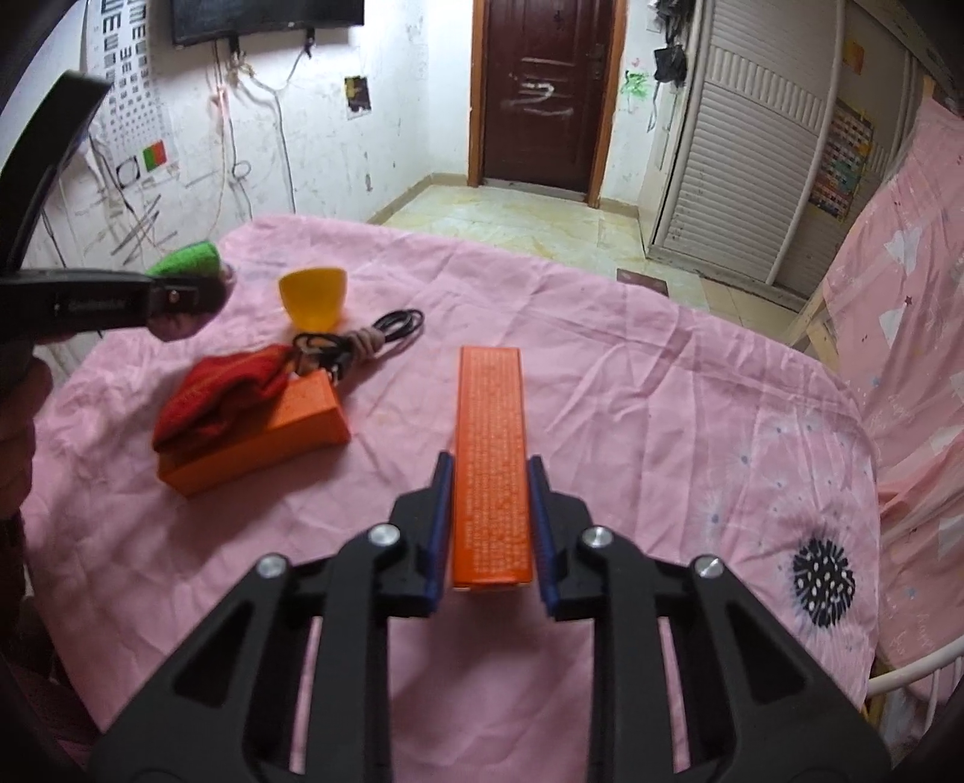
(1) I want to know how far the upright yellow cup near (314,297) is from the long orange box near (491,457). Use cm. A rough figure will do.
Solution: 13
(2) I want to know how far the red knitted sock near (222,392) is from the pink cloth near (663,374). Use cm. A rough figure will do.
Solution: 20
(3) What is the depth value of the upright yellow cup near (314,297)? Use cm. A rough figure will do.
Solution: 18
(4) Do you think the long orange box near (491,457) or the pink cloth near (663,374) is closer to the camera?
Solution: long orange box
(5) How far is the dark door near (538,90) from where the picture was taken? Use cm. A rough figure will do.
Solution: 180
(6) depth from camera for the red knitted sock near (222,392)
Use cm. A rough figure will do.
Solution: 11
